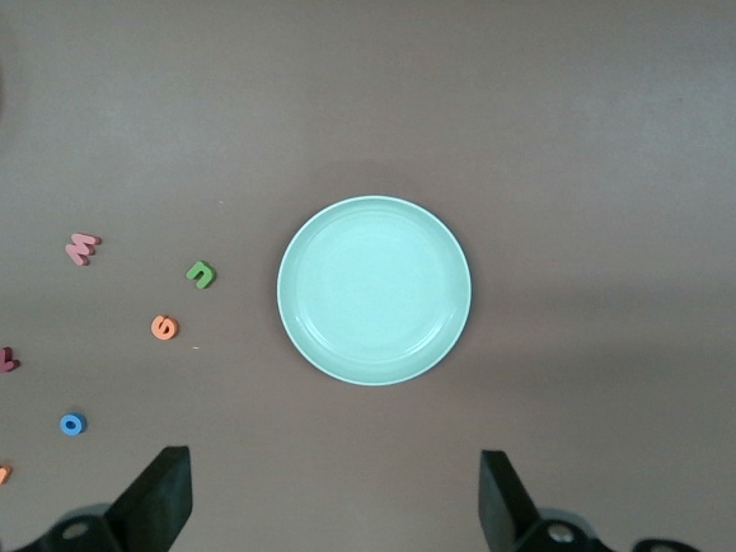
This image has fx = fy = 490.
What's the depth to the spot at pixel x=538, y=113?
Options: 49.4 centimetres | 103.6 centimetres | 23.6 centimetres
49.4 centimetres
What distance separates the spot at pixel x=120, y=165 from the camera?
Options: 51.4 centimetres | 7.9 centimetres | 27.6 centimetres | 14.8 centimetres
51.4 centimetres
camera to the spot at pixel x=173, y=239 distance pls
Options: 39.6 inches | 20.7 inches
20.7 inches
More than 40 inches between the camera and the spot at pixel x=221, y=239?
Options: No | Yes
No
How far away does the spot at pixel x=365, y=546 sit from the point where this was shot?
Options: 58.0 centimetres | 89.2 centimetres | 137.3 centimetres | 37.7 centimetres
58.0 centimetres
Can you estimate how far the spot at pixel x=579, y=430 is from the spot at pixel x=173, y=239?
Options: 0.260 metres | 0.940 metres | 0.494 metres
0.494 metres
